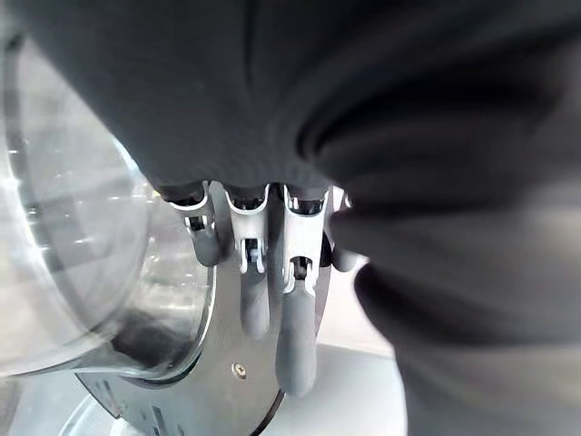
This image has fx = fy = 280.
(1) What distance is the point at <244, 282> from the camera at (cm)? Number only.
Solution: 14.1
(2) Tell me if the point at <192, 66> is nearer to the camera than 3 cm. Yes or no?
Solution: No
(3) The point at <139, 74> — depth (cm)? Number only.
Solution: 6.4
